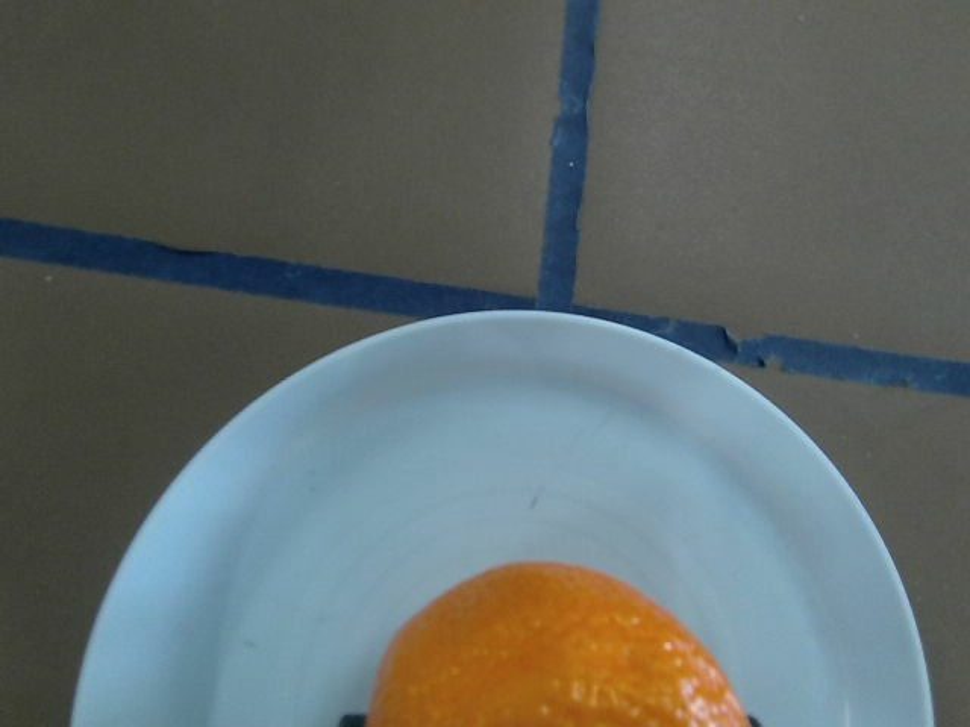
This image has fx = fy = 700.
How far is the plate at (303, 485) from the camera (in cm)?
15.9
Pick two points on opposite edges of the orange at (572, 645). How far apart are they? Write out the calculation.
Physical size ≈ 6.7 cm
Opposite edges: (391, 645), (704, 645)
Apparent size = 704 - 391 = 313 px
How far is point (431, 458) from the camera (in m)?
0.170
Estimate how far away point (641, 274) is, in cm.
18.8
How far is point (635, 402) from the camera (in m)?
0.171
